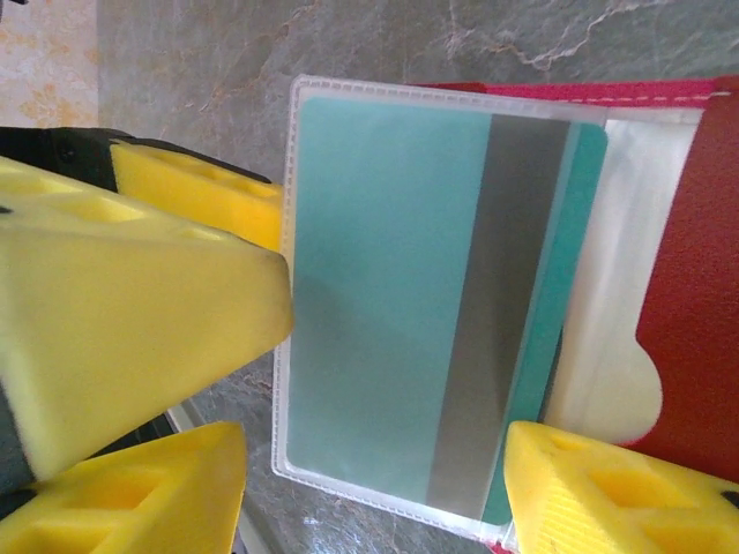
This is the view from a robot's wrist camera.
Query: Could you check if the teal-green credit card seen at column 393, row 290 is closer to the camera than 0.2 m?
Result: Yep
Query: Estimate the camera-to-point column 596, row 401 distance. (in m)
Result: 0.081 m
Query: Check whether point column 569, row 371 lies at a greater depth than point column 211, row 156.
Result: Nope
